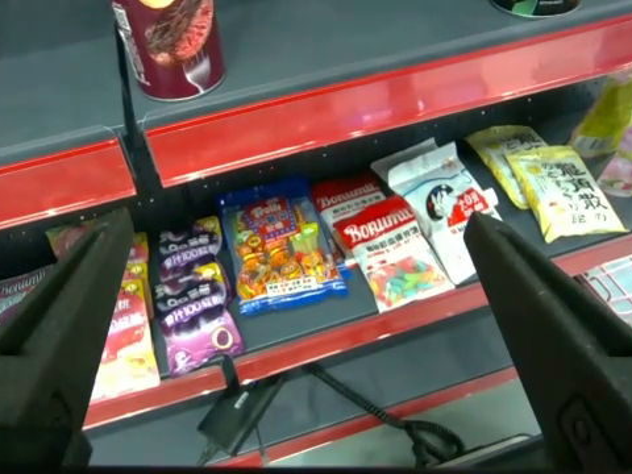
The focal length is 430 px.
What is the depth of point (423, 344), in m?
1.021
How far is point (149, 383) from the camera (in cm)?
60.6
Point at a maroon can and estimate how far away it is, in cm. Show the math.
Position in the image: (169, 26)
Edge pixels: (127, 53), (218, 37)
Apparent span = sqrt((218 - 127)^2 + (53 - 37)^2) = 92 px
Real span ≈ 6.0 cm
Distance from the camera = focal length * real span / apparent span = 430 * 6.0 / 92 = 28.0 cm
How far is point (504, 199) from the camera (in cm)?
74.9
